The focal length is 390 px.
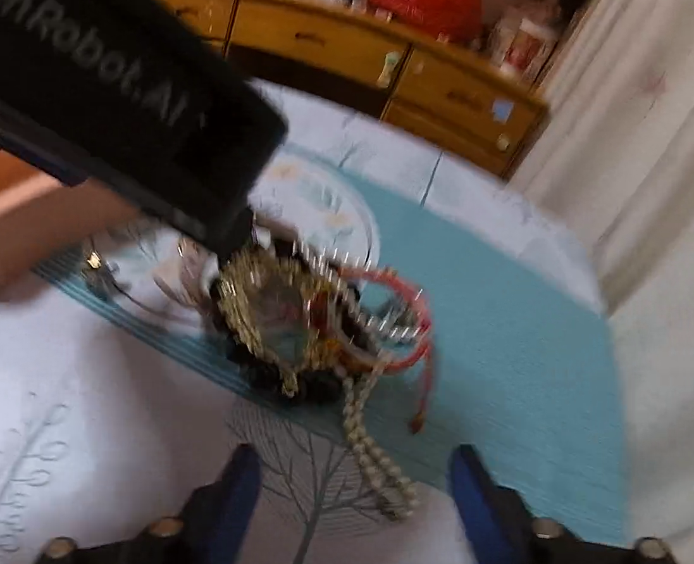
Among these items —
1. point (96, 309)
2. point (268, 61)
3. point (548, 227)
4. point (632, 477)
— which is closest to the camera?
point (96, 309)

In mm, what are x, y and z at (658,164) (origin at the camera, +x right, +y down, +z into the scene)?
(385, -170, 355)

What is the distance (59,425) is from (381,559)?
0.157 m

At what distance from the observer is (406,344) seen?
221 mm

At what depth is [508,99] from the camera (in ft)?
2.566

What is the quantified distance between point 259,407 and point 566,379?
218 mm

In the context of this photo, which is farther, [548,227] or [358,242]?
[548,227]

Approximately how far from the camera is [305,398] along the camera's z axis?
17.3 centimetres

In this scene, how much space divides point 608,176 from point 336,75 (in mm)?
697

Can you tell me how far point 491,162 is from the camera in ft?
2.932

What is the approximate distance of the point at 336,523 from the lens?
0.141 m

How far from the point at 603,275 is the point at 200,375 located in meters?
0.462

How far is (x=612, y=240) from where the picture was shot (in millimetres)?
413

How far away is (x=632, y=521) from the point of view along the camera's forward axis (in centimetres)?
18.2

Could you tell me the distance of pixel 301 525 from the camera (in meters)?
0.136

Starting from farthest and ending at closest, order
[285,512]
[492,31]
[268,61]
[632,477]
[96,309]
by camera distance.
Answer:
[492,31] → [268,61] → [632,477] → [96,309] → [285,512]

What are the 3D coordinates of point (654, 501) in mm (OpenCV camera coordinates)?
(221, 142, 175)

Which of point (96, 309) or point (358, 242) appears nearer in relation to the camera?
point (96, 309)

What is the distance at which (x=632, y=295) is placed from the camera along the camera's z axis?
0.993ft

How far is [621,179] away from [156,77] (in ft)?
1.910

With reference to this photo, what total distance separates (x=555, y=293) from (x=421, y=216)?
14.1cm

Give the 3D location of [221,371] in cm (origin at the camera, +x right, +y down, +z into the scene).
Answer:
(-6.0, 4.2, 17.5)

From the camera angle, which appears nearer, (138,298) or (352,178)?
(138,298)
